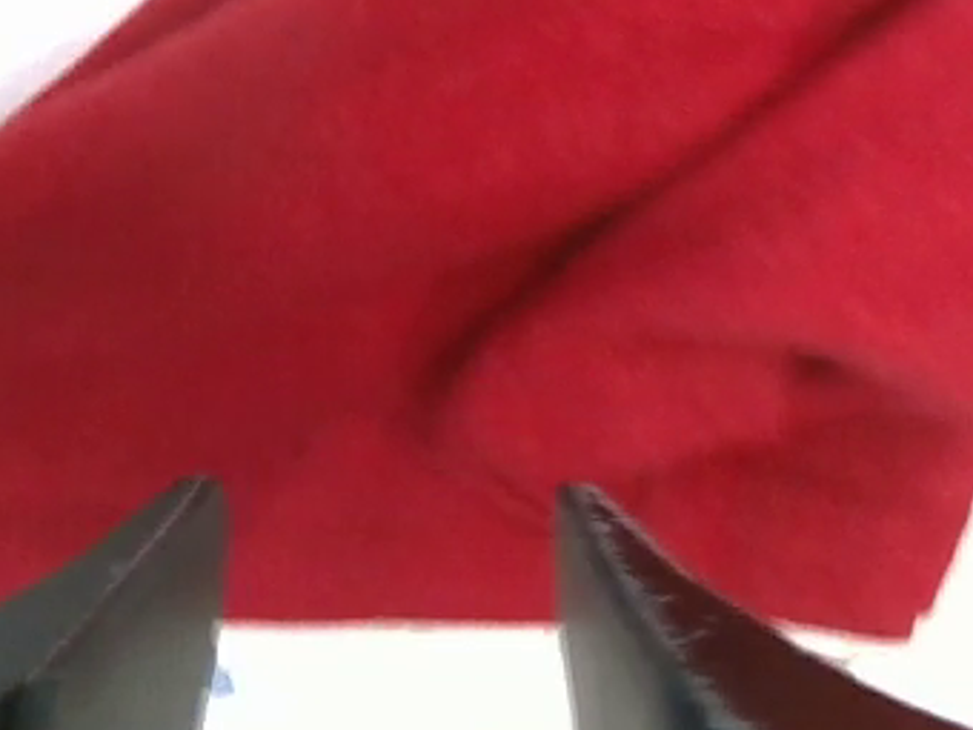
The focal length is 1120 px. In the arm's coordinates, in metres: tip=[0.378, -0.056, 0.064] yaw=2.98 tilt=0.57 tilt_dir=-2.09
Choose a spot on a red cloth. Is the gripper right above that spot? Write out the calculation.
Red cloth: at (839, 1)
Where the gripper would land: (340, 387)
Offset right in the image ≈ 0.080 m
Offset up in the image ≈ 0.063 m
Image right, in the arm's axes = (cos(yaw), sin(yaw)) = (cos(2.98), sin(2.98)) = (-0.987, 0.161)
Image up, in the arm's axes = (-sin(yaw), cos(yaw)) = (-0.161, -0.987)
Move = offset right × image right + offset up × image up = 0.080 × (-0.987, 0.161) + 0.063 × (-0.161, -0.987) = (-0.089, -0.049) m
Goal = tip + move = (0.378, -0.056) + (-0.089, -0.049) = (0.289, -0.105) m
Distance to move = √((-0.089)² + (-0.049)²) = 0.102 m
Lined up (within 0.02 m)? 0.102 ≥ 0.02, so no
